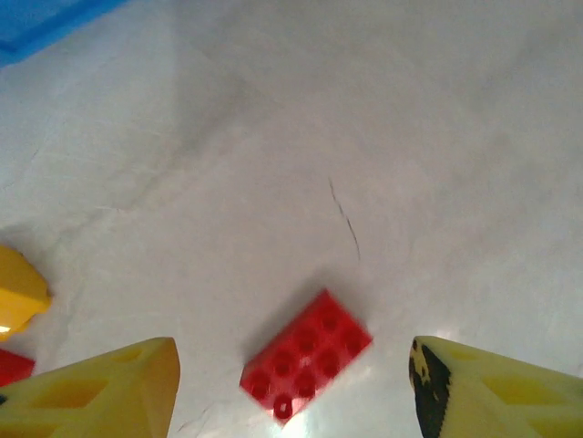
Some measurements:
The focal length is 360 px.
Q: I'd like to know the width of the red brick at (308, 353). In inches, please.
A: Roughly 1.3 in.
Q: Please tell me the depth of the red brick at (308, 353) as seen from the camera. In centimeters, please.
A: Around 17.4 cm.
